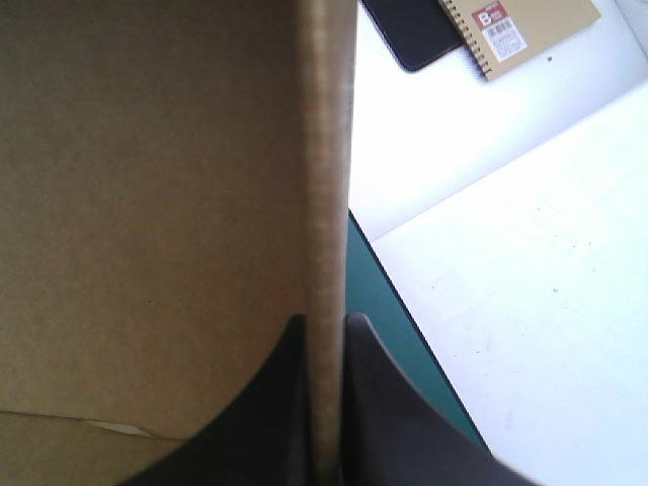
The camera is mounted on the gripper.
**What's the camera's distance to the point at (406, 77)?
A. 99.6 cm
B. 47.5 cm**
B.

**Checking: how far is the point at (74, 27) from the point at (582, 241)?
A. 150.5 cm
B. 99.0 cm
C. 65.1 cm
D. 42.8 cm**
D.

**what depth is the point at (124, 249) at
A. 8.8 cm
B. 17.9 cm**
B.

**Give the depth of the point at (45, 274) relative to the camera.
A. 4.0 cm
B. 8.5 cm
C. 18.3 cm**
C.

